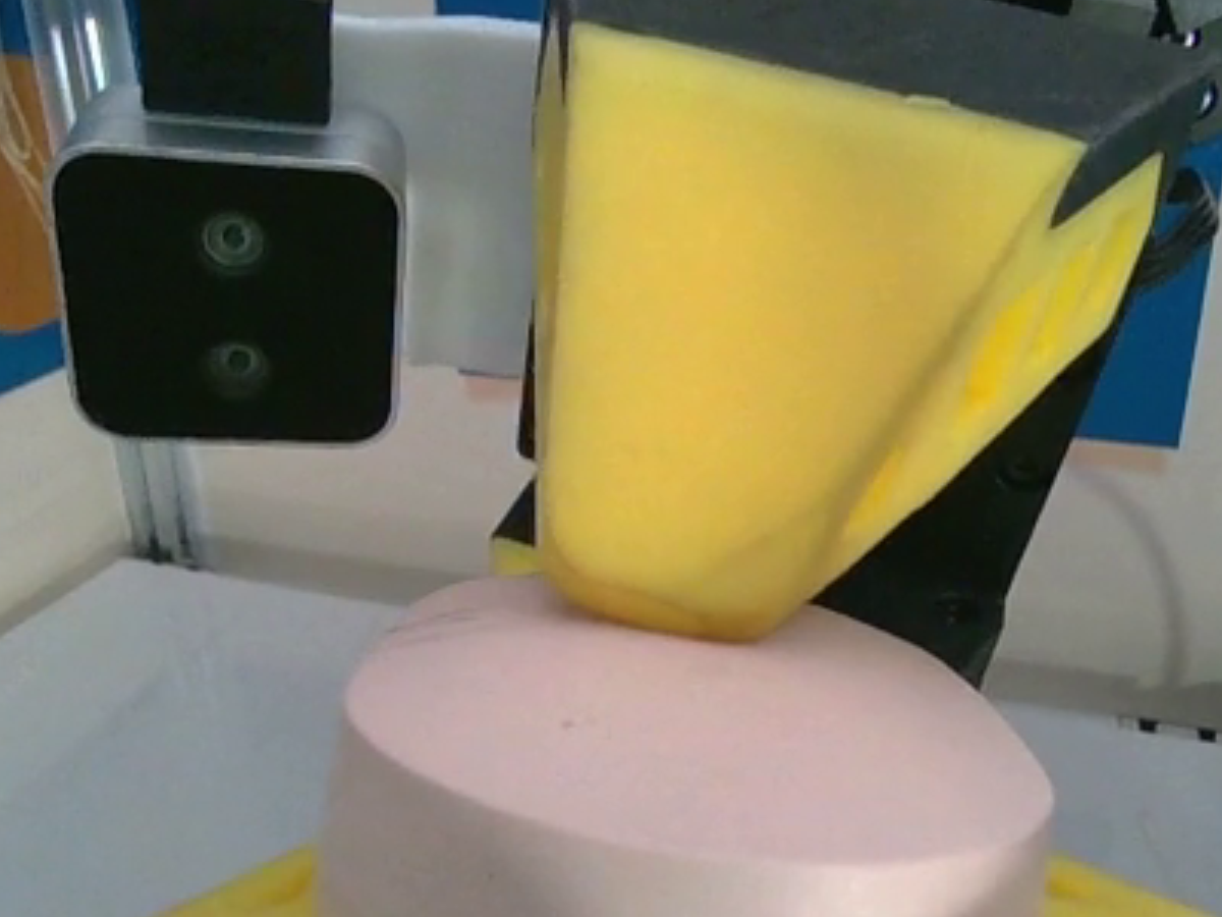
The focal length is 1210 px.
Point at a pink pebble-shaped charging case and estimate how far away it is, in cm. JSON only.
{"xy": [676, 909], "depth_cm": 5.1}
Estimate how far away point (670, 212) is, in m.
0.074
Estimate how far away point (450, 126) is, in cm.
16.1
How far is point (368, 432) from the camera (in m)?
0.167
